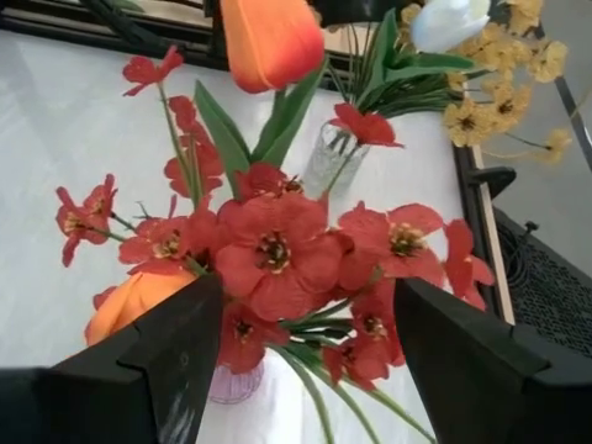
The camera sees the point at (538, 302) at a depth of 849mm.
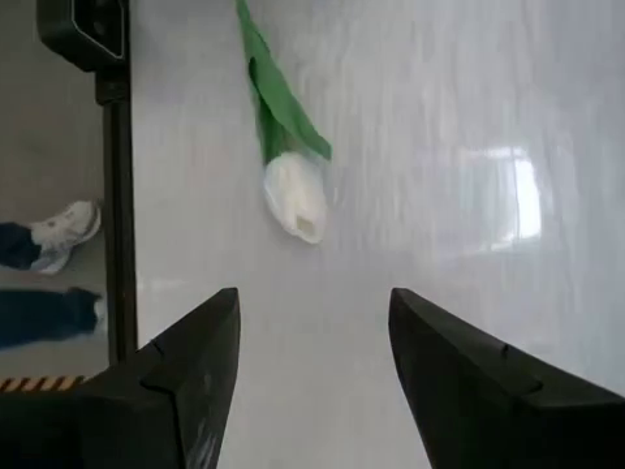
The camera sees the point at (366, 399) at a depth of 227mm.
